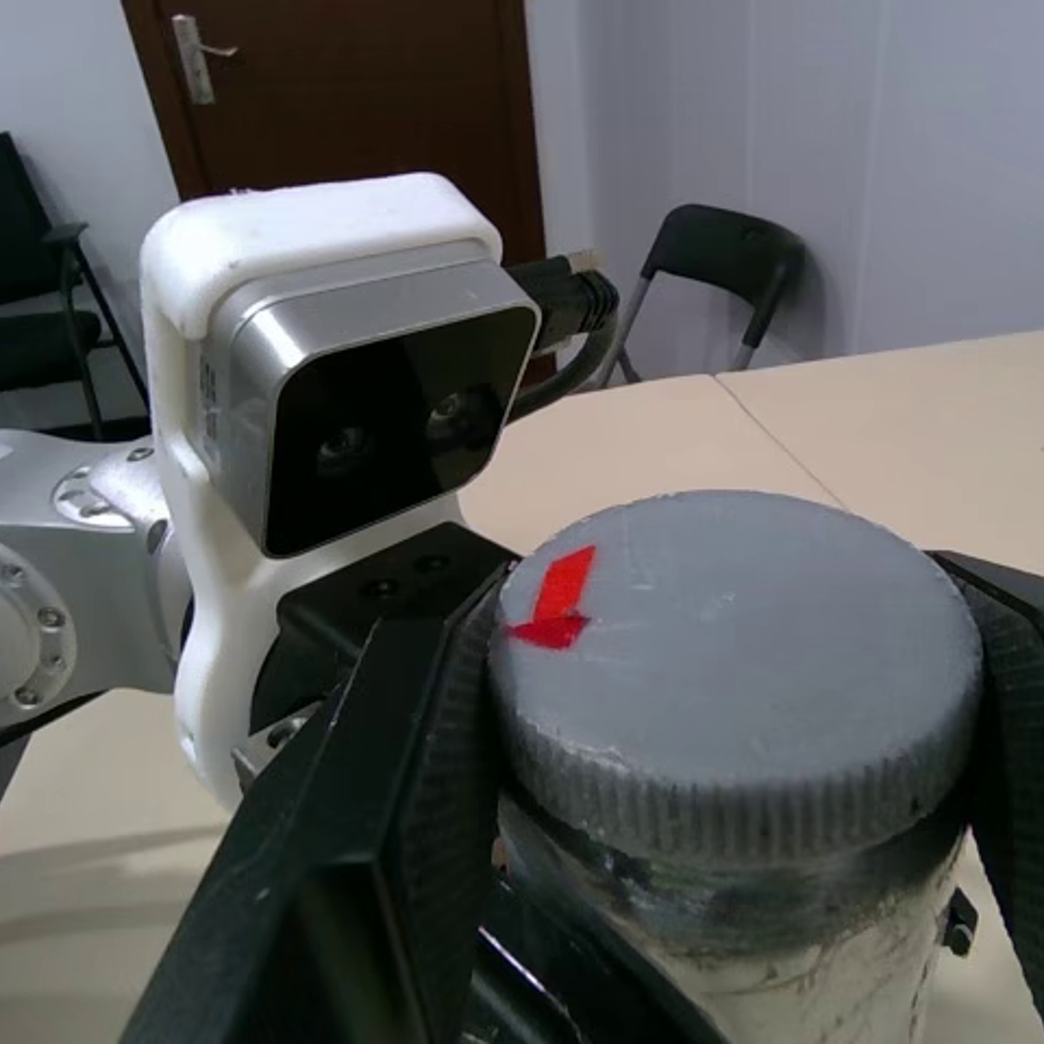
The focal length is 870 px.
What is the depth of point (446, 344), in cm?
10.9
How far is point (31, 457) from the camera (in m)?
0.191
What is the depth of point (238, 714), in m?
0.139
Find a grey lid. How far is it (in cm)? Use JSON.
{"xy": [760, 697], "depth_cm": 7.5}
